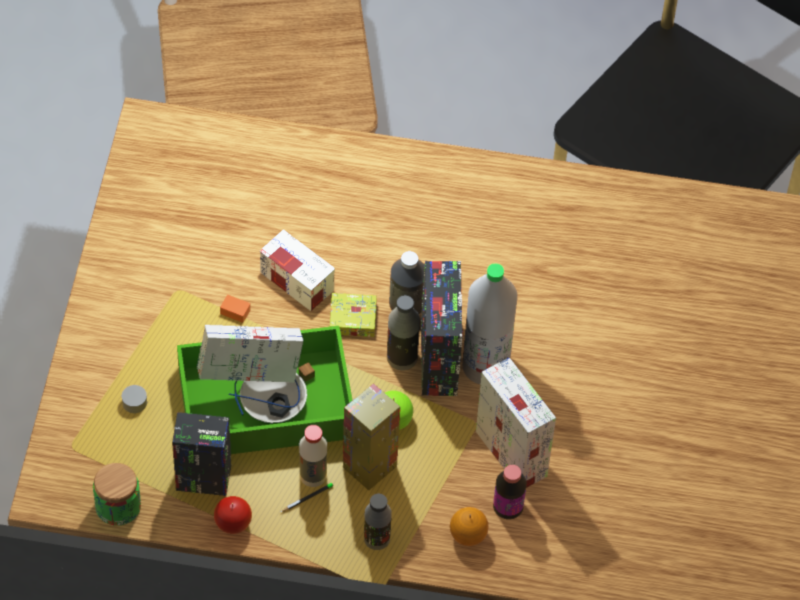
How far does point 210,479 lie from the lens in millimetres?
4765

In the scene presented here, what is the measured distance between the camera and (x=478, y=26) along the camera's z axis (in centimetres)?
637.8

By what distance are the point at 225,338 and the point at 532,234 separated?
69.7 cm

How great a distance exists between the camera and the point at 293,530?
4.774m

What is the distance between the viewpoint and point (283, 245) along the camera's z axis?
503.1 centimetres

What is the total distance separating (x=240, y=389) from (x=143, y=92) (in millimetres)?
1488

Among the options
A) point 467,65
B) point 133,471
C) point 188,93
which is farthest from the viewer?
point 467,65

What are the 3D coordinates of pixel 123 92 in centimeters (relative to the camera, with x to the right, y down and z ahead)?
(-64.3, -48.3, 623.5)

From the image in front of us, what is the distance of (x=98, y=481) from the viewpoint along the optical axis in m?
4.710

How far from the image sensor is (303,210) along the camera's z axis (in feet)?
16.955

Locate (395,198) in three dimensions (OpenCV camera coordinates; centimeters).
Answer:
(-0.9, -19.7, 519.0)

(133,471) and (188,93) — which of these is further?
(188,93)

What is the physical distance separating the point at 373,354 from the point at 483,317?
29.8 cm

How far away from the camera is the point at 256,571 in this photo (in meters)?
4.182

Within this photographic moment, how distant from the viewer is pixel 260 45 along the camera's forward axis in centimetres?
573.4

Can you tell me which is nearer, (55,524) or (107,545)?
(107,545)

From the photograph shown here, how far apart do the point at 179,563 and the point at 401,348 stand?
2.835 ft

